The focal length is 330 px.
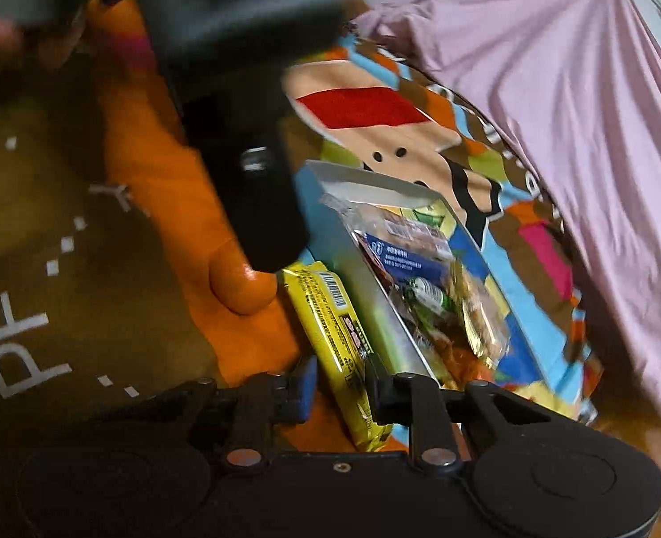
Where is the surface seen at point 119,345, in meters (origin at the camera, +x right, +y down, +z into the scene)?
(-0.068, 0.024, 0.088)

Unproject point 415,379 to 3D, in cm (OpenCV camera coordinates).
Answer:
(2.6, 3.4, 9.6)

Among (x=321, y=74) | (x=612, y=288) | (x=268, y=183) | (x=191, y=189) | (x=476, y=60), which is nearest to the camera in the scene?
(x=268, y=183)

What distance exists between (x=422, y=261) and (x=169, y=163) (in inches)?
8.08

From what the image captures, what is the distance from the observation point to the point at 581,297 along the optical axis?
511 millimetres

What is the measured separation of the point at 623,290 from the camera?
1.490 feet

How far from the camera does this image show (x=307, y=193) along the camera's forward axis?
0.224 metres

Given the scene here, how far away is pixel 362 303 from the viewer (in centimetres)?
18.9

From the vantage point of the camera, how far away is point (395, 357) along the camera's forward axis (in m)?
0.182

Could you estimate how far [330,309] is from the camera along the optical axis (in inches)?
6.41

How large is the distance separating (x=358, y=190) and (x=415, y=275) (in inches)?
3.84

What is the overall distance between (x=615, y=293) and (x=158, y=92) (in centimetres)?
73.0

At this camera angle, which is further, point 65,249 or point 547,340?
point 547,340

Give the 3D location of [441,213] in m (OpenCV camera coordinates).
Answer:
(0.145, -0.073, 0.414)

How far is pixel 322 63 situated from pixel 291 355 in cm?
30.0

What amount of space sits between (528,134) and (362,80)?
446 mm

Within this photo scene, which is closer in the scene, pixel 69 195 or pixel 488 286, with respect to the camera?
pixel 69 195

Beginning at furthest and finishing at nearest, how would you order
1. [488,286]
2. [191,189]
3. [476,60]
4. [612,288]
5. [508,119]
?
1. [476,60]
2. [508,119]
3. [612,288]
4. [488,286]
5. [191,189]

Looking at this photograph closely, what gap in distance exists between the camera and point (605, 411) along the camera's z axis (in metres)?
0.511

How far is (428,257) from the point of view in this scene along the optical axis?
281 millimetres

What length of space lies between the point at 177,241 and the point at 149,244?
0.69 inches

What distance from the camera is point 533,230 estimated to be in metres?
0.485
